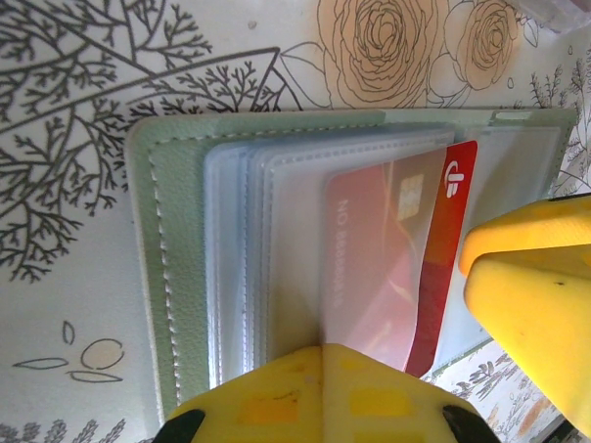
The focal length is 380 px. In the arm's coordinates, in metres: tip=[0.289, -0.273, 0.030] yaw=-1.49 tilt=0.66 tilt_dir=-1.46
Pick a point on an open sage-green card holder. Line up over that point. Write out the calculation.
Open sage-green card holder: pixel (152, 255)
Spot straight below the gripper: (291, 334)
Gap right in the picture ≈ -0.030 m
Gap up in the picture ≈ 0.037 m
Picture right, in the arm's axes = (cos(yaw), sin(yaw)) = (cos(-1.49), sin(-1.49)) = (0.081, -0.997)
Picture up, in the arm's axes = (-sin(yaw), cos(yaw)) = (0.997, 0.081)
Move = gap right · picture right + gap up · picture up = -0.030 · (0.081, -0.997) + 0.037 · (0.997, 0.081) = (0.034, 0.033) m
Goal = tip + move = (0.289, -0.273) + (0.034, 0.033) = (0.323, -0.240) m
Distance to move = √(0.034² + 0.033²) = 0.047 m
Lined up before the move (within 0.02 m)? 0.047 ≥ 0.02, so no
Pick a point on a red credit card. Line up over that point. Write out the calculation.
Red credit card: pixel (449, 236)
Spot straight below the gripper: (291, 334)
Gap right in the picture ≈ 0.053 m
Gap up in the picture ≈ 0.018 m
Picture right, in the arm's axes = (cos(yaw), sin(yaw)) = (cos(-1.49), sin(-1.49)) = (0.081, -0.997)
Picture up, in the arm's axes = (-sin(yaw), cos(yaw)) = (0.997, 0.081)
Move = gap right · picture right + gap up · picture up = 0.053 · (0.081, -0.997) + 0.018 · (0.997, 0.081) = (0.022, -0.051) m
Goal = tip + move = (0.289, -0.273) + (0.022, -0.051) = (0.311, -0.324) m
Distance to move = √(0.022² + (-0.051)²) = 0.056 m
Lined up before the move (within 0.02 m)? 0.056 ≥ 0.02, so no
